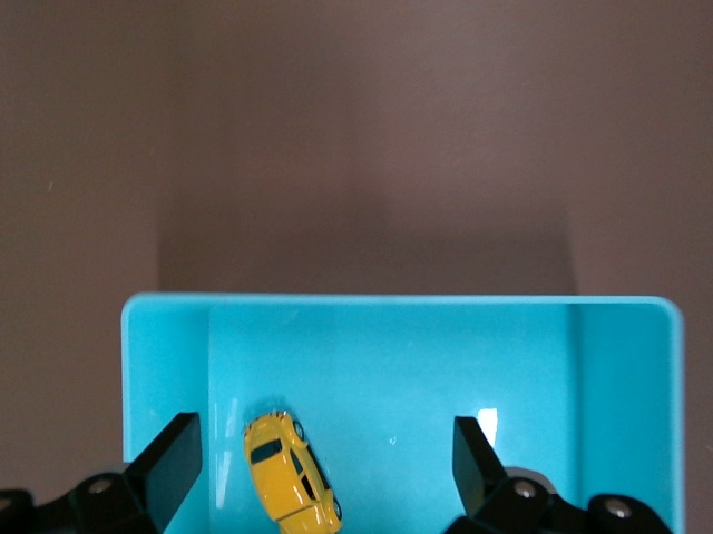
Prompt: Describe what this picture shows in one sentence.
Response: A small yellow toy car sits in a light blue plastic bin on a brown surface, with two black gripper fingers at the bottom edge of the view.

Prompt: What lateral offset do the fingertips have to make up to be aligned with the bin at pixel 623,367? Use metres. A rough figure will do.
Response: 0.18 metres right

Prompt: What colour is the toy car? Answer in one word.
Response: Yellow

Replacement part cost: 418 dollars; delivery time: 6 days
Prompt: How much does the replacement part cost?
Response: 418 dollars

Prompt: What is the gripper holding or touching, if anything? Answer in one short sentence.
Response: The gripper is open and doesn't appear to be holding anything.

